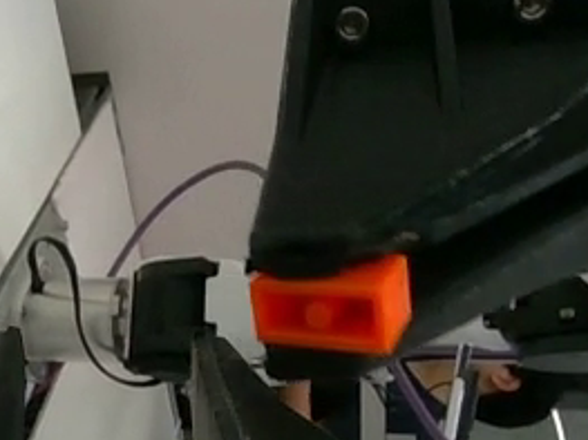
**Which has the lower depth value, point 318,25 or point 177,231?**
point 318,25

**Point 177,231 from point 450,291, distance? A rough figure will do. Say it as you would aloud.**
eighty-eight centimetres

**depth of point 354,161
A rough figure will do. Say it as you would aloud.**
twelve centimetres

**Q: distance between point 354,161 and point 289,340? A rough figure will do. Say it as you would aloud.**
three centimetres

